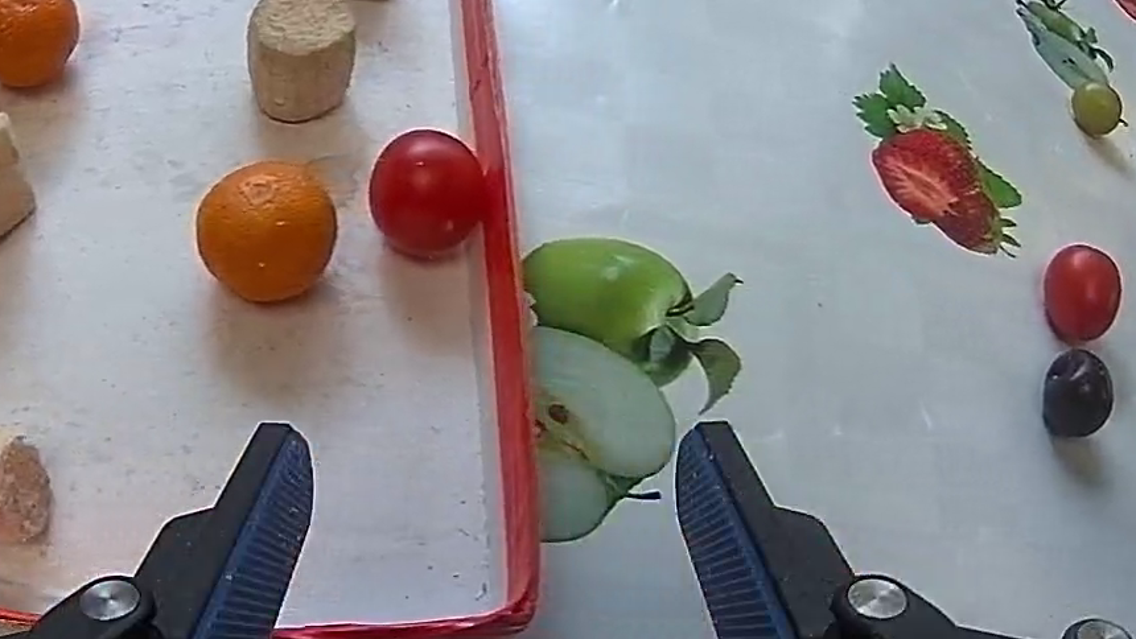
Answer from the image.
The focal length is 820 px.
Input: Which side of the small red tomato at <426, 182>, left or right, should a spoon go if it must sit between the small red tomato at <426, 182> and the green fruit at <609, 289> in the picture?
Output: right
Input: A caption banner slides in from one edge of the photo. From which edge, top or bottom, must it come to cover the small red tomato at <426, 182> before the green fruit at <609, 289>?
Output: top
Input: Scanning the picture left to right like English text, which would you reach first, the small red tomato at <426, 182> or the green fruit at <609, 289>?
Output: the small red tomato
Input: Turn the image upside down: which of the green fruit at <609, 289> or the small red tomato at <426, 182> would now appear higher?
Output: the green fruit
